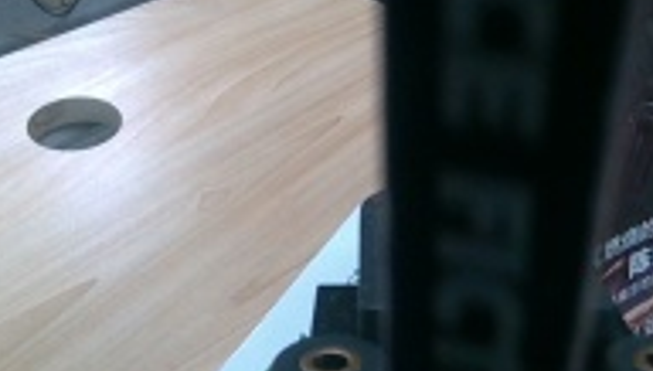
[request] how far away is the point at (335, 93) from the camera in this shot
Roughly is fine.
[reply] 18 inches
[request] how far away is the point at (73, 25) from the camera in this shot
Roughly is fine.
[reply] 64 inches
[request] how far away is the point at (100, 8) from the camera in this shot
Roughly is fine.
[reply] 66 inches
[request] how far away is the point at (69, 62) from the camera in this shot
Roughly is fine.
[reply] 18 inches
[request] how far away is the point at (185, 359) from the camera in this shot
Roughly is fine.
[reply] 12 inches
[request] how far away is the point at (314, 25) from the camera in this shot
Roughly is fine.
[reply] 21 inches
